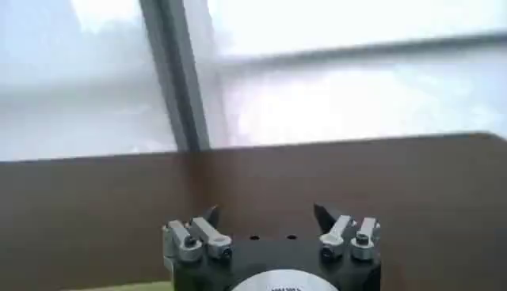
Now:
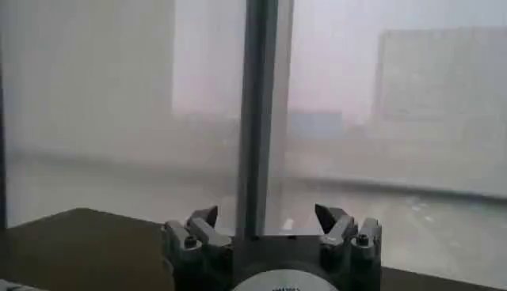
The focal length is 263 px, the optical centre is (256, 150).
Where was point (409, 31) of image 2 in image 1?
out of view
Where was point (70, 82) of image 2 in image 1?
out of view
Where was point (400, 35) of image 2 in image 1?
out of view
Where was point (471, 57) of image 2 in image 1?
out of view
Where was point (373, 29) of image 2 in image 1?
out of view
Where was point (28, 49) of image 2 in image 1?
out of view
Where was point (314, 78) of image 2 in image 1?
out of view
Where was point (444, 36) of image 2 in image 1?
out of view
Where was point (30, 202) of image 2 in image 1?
out of view
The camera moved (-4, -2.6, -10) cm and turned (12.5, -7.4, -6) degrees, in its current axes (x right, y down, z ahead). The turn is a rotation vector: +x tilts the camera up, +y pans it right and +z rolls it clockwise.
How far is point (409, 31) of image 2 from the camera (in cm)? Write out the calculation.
Match in image 1: out of view, so can't triangulate
Estimated depth ≈ 74.1 cm
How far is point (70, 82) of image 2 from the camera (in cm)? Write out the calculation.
Match in image 1: out of view, so can't triangulate
Estimated depth ≈ 102.4 cm
